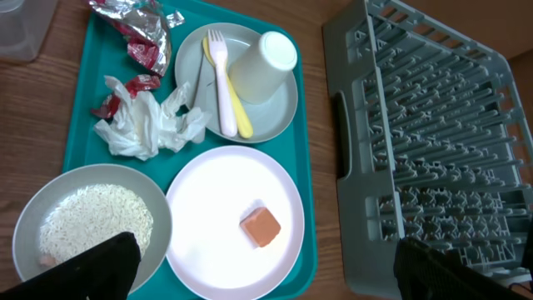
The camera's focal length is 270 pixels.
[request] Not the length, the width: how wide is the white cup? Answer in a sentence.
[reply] The real-world width of the white cup is close to 6.2 centimetres.
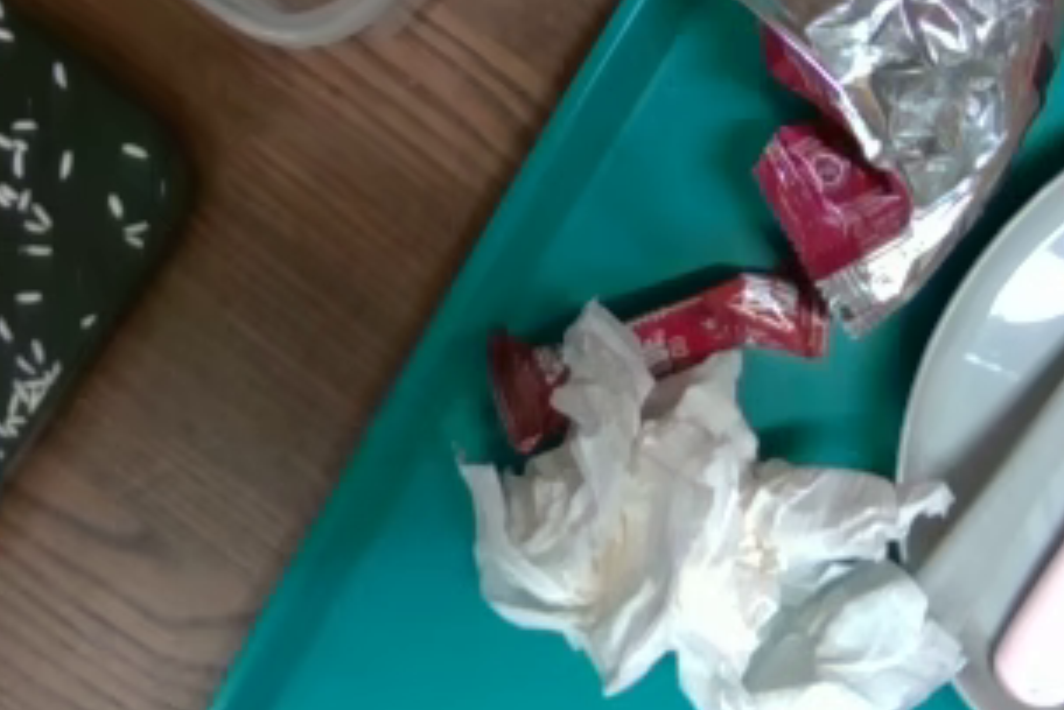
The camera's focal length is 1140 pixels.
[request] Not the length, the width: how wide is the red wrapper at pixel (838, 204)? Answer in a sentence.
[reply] The real-world width of the red wrapper at pixel (838, 204) is close to 2.2 centimetres.
